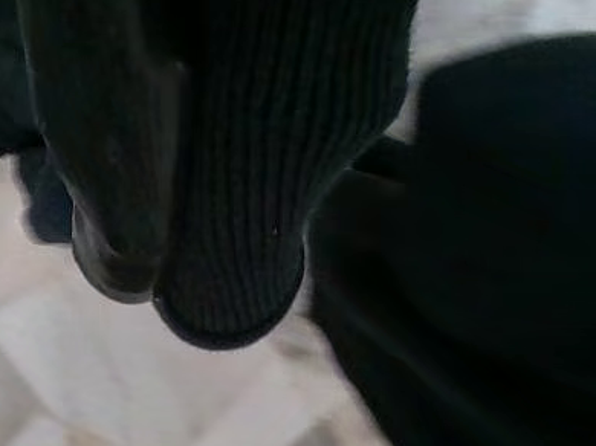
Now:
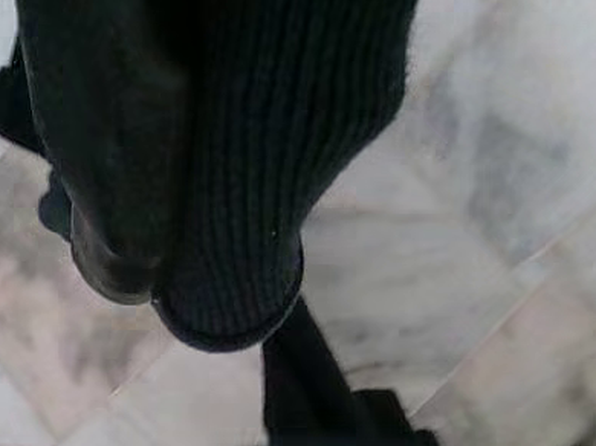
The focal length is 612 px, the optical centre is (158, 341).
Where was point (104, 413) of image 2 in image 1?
[56, 286]
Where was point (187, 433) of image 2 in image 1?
[139, 336]
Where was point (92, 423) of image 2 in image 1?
[38, 295]
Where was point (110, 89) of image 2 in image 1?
on the gripper
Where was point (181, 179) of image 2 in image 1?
on the gripper
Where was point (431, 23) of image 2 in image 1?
out of view
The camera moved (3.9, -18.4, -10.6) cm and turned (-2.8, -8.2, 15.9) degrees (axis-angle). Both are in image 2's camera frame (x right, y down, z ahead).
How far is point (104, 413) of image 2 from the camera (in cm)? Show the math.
In image 1: (56, 286)
Lens distortion: small
Without the rotation = (56, 286) rotated by (2.8, 8.2, -15.9) degrees = (128, 275)
Disparity in y = 275 - 413 = -138 px
Pixels from centre = 275 - 341 = -66 px
Depth = (focal length · move down - pixels from centre · move ahead) / disparity = (612 · (-18.4) - (-66) · (-10.6)) / (-138) = (-11260.8 - 699.6) / (-138) = -11960.4 / (-138) = 86.7 cm
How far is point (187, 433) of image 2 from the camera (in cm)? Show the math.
In image 1: (139, 336)
Lens distortion: small
Without the rotation = (139, 336) rotated by (2.8, 8.2, -15.9) degrees = (221, 300)
Disparity in y = 300 - 433 = -133 px
Pixels from centre = 300 - 341 = -41 px
Depth = (focal length · move down - pixels from centre · move ahead) / disparity = (612 · (-18.4) - (-41) · (-10.6)) / (-133) = (-11260.8 - 434.6) / (-133) = -11695.4 / (-133) = 87.9 cm
